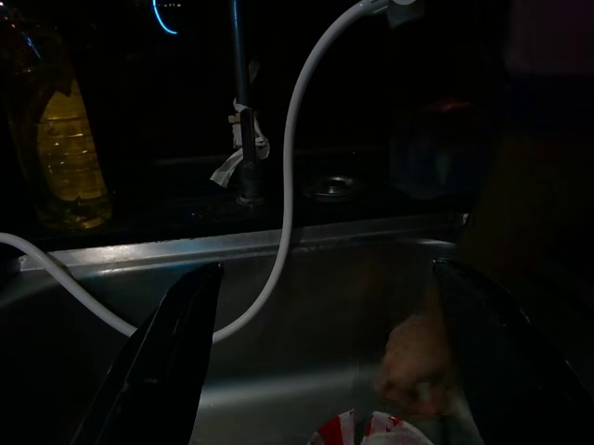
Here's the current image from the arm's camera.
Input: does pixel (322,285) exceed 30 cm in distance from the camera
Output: yes
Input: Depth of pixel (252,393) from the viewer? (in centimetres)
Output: 44.0
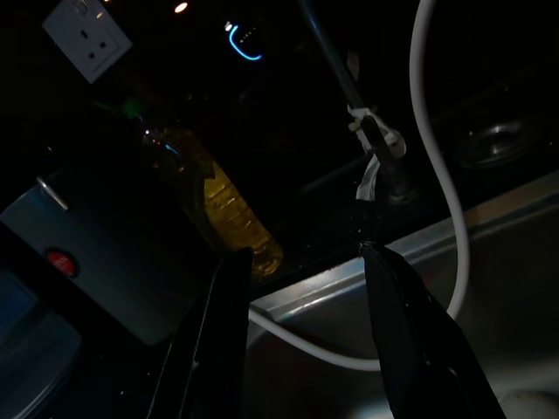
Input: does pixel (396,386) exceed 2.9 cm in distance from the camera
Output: yes
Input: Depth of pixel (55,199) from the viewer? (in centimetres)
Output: 29.7
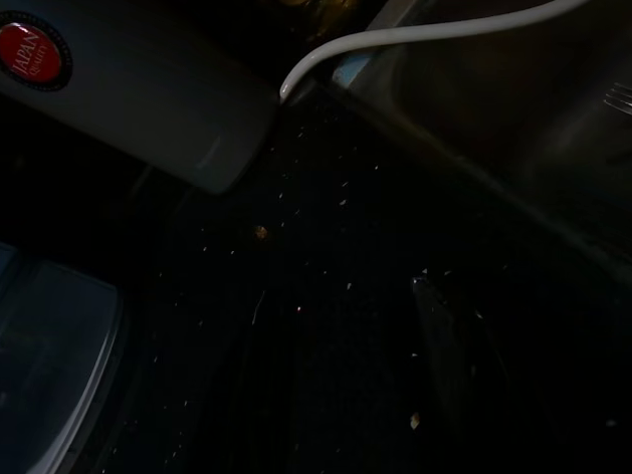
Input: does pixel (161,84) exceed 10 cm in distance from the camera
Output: yes
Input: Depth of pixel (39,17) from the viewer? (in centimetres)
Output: 24.6
